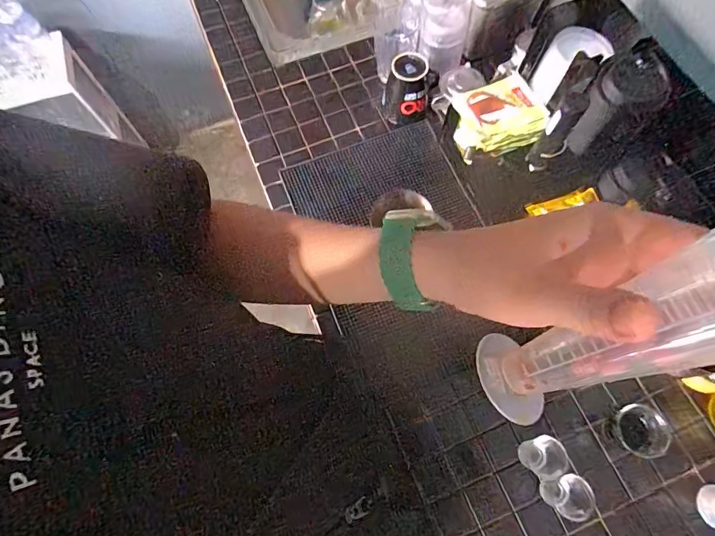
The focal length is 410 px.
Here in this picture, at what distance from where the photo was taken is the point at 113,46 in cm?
140.6

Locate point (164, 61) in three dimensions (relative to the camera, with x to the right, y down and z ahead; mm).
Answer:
(-704, -752, 1502)

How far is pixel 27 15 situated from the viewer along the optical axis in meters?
1.183

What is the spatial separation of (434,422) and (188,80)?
5.188ft

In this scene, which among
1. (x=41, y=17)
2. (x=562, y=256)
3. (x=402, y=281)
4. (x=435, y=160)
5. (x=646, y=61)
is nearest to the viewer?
(x=562, y=256)

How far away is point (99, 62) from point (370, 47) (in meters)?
1.124

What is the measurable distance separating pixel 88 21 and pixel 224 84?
89.0 centimetres

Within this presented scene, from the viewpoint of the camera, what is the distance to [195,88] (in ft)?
5.371

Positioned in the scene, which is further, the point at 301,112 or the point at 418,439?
the point at 301,112

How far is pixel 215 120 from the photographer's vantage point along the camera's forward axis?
70.56 inches

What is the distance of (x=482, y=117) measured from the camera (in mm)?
617

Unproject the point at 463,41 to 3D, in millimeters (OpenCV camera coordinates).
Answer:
(192, -410, 745)

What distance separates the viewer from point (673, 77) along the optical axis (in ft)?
1.666

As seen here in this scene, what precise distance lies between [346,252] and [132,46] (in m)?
1.569

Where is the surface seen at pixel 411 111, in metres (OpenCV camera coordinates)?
(0.098, -0.283, 0.743)

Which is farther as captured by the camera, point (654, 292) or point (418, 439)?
point (418, 439)

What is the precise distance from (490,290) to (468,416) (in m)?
0.429

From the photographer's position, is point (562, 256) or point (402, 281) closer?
point (562, 256)

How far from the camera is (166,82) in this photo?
1.575 m

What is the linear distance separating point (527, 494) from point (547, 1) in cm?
79.9

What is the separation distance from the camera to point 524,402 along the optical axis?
8.98 inches

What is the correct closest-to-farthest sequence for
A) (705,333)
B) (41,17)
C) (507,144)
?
(705,333), (507,144), (41,17)

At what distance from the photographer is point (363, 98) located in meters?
0.839
